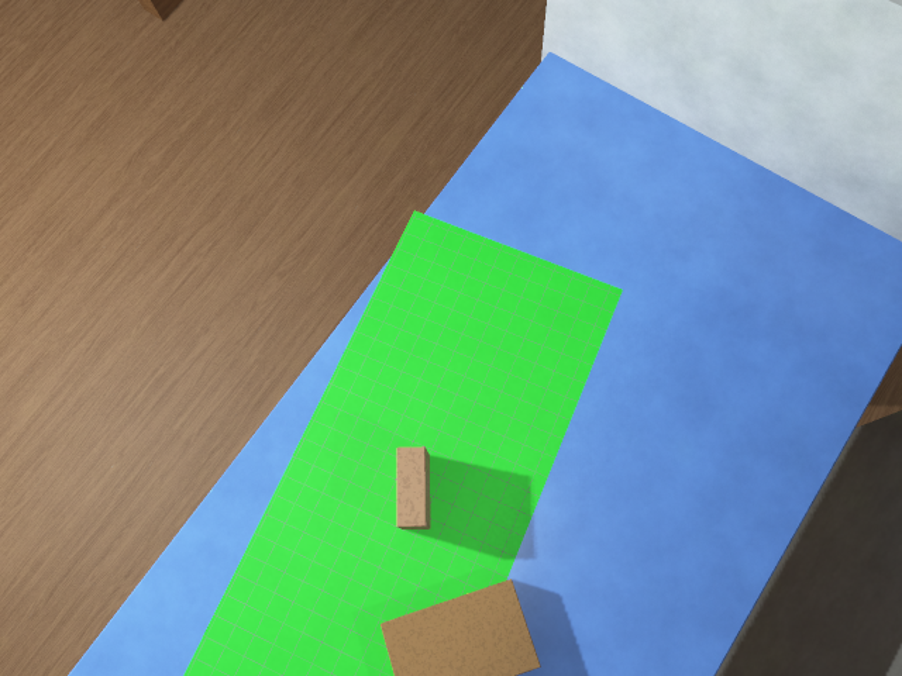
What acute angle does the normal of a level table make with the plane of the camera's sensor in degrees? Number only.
73
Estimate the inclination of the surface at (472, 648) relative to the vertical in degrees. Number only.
90
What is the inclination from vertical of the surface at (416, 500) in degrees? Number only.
90
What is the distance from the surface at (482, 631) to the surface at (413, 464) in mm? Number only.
174
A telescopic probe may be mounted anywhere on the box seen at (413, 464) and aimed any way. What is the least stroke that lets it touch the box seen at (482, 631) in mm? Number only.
72
